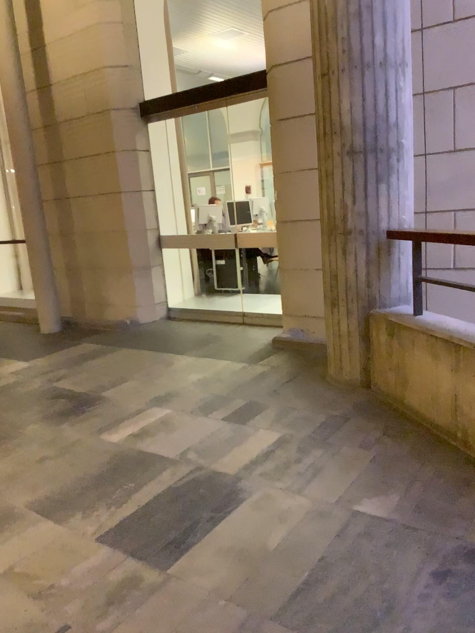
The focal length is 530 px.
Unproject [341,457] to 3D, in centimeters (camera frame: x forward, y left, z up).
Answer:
(235, -47, -66)

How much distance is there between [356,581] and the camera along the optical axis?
1.60 m

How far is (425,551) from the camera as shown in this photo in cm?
170

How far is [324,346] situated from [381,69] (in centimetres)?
197

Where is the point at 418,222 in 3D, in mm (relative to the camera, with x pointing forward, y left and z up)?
(3701, -1278, 612)

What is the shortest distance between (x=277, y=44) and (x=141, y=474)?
337cm

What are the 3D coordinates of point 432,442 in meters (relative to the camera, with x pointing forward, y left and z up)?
(2.41, -0.90, -0.61)

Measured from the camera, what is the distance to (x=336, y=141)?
2.92 m

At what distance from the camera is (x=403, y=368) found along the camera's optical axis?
2.75 m

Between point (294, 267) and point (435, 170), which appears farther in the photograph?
point (294, 267)

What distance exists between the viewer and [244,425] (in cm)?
281

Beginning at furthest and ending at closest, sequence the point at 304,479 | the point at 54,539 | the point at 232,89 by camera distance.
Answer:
the point at 232,89, the point at 304,479, the point at 54,539

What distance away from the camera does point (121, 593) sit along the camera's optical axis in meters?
1.63

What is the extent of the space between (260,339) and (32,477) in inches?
96.7

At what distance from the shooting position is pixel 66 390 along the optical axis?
3.63m

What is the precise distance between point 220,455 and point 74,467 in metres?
0.69

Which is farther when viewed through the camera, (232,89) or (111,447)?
(232,89)

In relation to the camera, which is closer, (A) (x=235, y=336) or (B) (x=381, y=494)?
(B) (x=381, y=494)

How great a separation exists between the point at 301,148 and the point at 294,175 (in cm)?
22

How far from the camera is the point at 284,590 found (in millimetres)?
1581

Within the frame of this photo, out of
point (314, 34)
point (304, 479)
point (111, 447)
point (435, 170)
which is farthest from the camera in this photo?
point (435, 170)

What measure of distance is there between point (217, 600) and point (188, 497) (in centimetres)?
61

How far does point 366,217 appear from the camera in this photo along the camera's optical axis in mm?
2922
